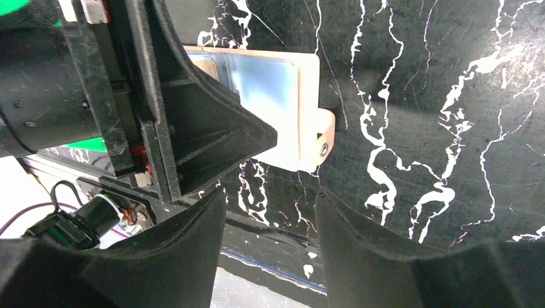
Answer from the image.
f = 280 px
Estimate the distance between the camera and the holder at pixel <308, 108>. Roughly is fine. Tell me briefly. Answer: Roughly 216 mm.
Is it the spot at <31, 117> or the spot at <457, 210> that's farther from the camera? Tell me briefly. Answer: The spot at <457, 210> is farther.
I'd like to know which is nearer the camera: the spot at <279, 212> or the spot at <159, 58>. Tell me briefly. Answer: Looks like the spot at <159, 58>.
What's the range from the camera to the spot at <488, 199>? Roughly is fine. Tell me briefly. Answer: About 195 mm.
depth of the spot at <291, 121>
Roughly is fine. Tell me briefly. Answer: Roughly 227 mm from the viewpoint.
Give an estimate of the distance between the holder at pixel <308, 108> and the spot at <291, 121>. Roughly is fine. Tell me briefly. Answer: Around 19 mm, point to point.
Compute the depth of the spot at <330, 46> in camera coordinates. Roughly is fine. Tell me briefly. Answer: 187 mm.
